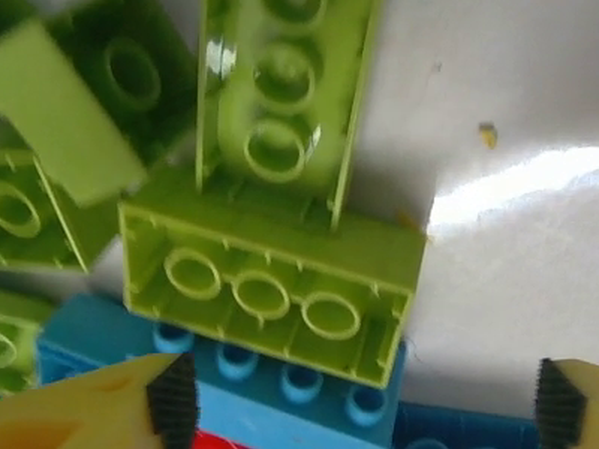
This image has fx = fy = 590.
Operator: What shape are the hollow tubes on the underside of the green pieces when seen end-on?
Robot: Round, like rings
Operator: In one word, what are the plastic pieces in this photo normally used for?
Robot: Building
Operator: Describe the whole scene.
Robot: Several lime green toy bricks lie close together on a pale, shiny surface, many of them showing their hollow undersides. Blue bricks and a bit of red are near the bottom of the view. Yellow and black gripper fingers show at the lower corners.
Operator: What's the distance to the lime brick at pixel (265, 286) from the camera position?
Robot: 0.134 meters
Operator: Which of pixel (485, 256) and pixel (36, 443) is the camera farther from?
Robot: Pixel (485, 256)
